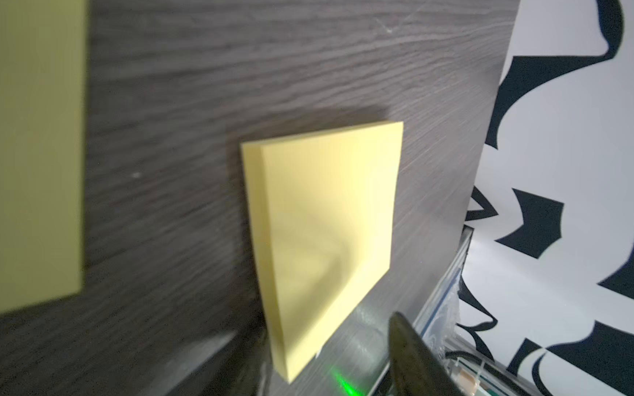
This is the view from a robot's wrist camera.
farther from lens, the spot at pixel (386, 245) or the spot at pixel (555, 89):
the spot at pixel (555, 89)
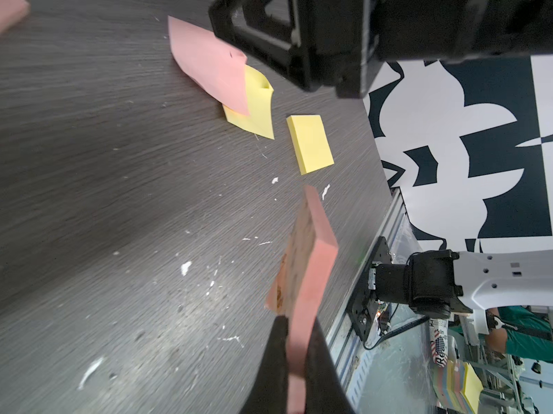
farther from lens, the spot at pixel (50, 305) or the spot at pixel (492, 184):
the spot at pixel (492, 184)
